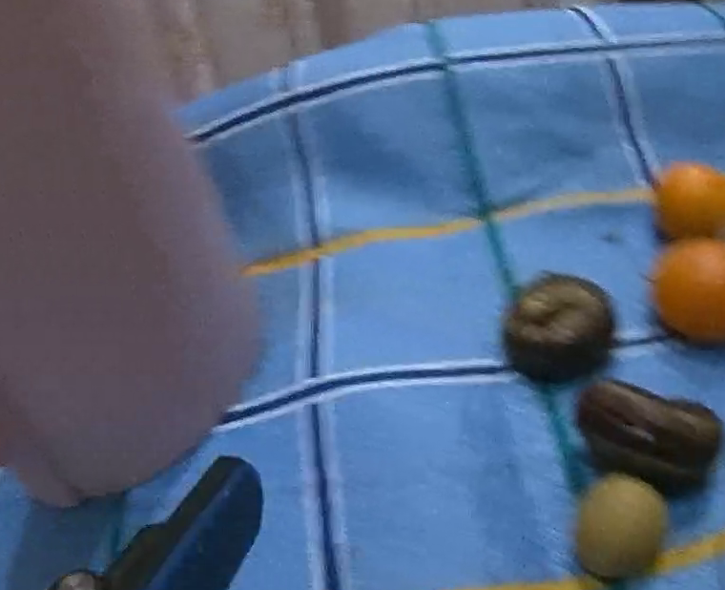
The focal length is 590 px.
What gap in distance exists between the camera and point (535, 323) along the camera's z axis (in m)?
0.18

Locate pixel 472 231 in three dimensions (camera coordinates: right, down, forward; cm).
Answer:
(4.6, -2.7, 24.4)

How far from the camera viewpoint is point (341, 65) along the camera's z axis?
10.74 inches

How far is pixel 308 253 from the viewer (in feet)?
0.85

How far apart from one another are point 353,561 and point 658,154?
0.22 m

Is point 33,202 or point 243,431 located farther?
point 243,431

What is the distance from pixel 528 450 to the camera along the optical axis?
0.541ft

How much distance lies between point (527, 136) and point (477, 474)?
15.7 centimetres

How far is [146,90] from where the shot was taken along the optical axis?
164 millimetres

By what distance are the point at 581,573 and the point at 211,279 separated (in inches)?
5.90

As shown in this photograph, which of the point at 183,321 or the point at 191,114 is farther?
the point at 191,114

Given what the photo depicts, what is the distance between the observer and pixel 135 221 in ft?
0.54

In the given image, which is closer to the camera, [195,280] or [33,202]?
[33,202]

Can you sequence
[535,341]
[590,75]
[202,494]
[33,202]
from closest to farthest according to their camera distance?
[202,494] < [33,202] < [535,341] < [590,75]

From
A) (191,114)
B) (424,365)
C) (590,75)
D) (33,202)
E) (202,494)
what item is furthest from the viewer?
(191,114)

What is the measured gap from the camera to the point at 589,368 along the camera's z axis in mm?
179

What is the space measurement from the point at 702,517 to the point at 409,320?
12.3 cm

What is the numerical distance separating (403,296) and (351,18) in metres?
1.14

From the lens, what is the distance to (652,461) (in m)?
0.13

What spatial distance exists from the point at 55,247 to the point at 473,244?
162 mm

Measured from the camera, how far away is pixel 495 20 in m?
0.27

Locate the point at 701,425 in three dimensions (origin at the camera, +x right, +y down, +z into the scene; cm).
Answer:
(8.5, 3.4, 12.7)

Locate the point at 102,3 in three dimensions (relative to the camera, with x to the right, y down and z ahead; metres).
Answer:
(-0.077, -0.078, 0.137)
